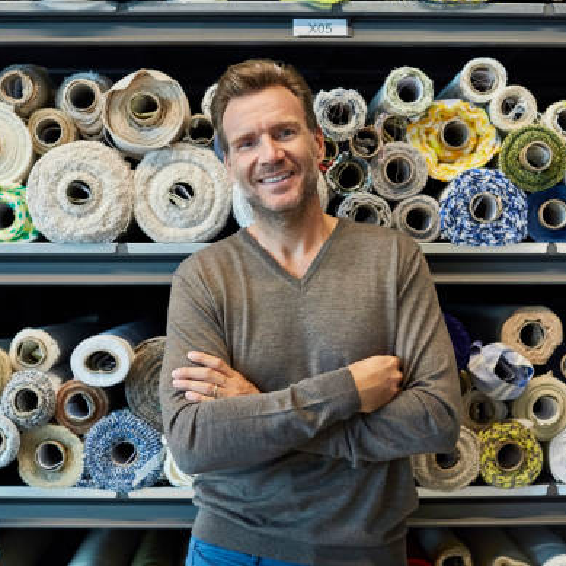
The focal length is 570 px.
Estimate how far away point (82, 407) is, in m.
1.295
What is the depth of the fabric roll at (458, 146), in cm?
131.7
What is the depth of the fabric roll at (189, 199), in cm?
126.8
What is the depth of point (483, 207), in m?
1.250
